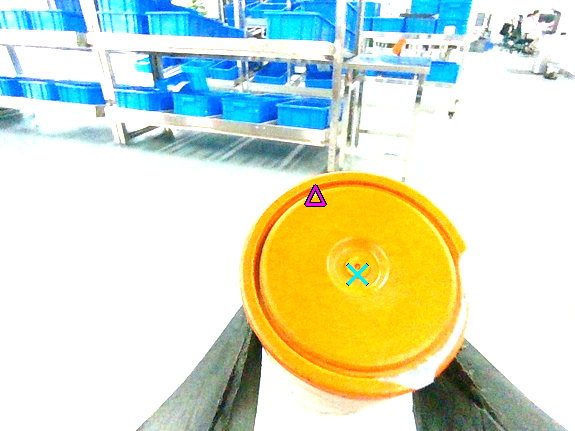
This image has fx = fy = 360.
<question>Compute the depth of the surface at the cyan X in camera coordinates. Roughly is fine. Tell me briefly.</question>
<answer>3 inches from the camera.</answer>
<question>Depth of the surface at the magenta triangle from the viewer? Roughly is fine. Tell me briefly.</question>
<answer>Approximately 3 inches.</answer>
